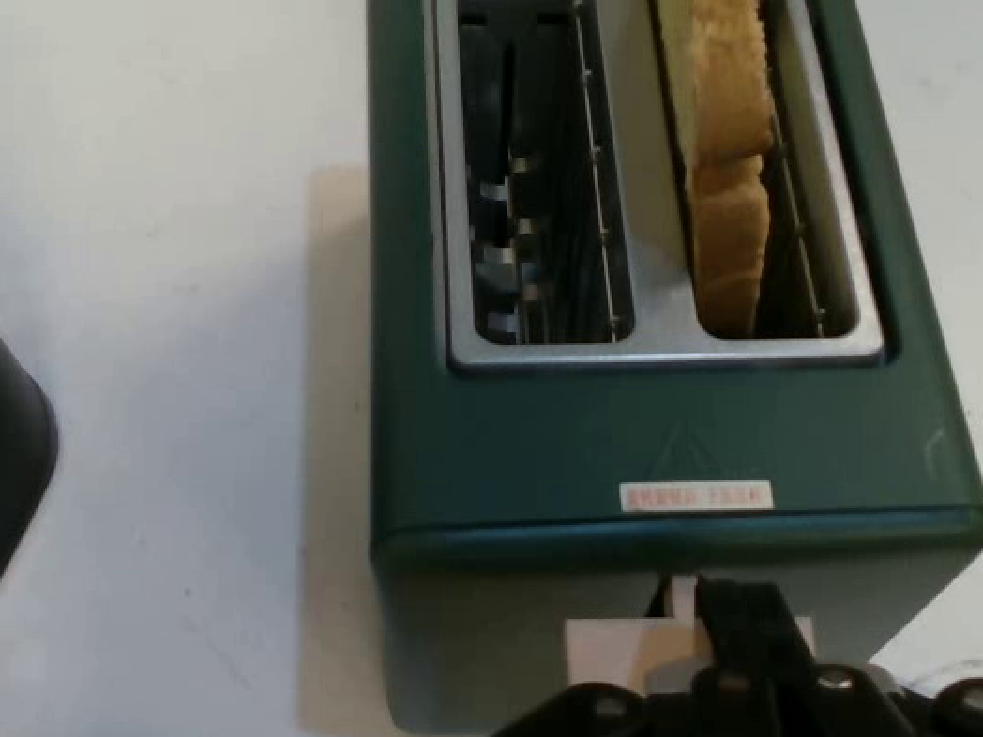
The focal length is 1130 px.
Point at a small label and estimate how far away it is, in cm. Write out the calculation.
Pixel: (698, 497)
Edge pixels: (620, 496), (771, 496)
Span in the image = 771 - 620 = 151 px
Actual span ~ 3.0 cm
Depth = focal length * actual span / span in the image = 1130 * 3.0 / 151 = 22.5 cm
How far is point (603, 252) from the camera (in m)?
0.258
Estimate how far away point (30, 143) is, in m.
0.451
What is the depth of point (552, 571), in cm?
21.9
